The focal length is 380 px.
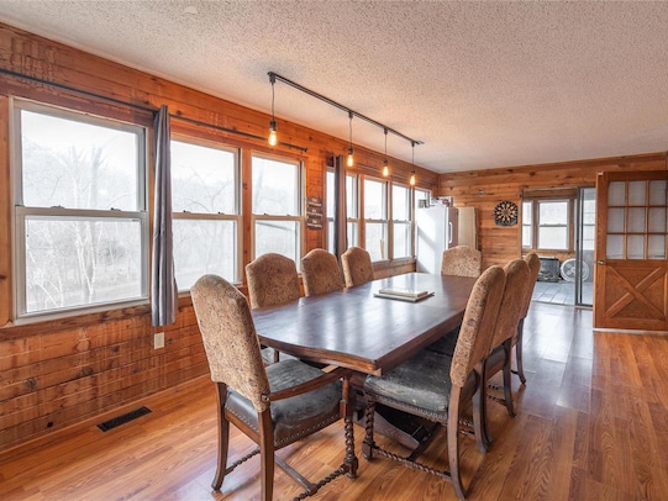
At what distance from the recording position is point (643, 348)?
3.81m

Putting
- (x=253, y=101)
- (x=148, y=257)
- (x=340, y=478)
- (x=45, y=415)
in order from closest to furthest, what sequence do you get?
(x=340, y=478)
(x=45, y=415)
(x=148, y=257)
(x=253, y=101)

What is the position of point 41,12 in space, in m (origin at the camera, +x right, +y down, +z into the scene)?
(-1.55, -1.26, 2.09)

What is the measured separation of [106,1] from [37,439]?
2.49m

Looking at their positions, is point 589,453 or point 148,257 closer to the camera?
point 589,453

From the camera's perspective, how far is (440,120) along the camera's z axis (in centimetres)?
383

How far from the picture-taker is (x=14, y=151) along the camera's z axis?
228 cm

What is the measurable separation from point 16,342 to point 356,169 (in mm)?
3865

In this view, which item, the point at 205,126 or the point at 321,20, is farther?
the point at 205,126

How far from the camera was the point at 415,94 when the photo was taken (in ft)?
10.2

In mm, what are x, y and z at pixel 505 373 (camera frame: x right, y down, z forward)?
(1151, 820, 2450)

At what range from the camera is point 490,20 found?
1961 millimetres

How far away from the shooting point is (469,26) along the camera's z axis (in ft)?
6.66

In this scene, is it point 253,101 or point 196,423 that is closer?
point 196,423

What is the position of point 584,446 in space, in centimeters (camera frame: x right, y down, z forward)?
(147, 115, 213)

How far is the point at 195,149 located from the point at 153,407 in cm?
204

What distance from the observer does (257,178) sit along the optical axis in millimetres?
3758

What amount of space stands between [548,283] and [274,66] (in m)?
8.24

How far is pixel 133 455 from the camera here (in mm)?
2210

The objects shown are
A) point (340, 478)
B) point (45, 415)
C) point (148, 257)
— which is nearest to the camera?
point (340, 478)

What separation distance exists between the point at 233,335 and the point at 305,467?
1024mm

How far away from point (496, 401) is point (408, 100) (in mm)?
2517

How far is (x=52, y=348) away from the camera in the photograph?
242 cm
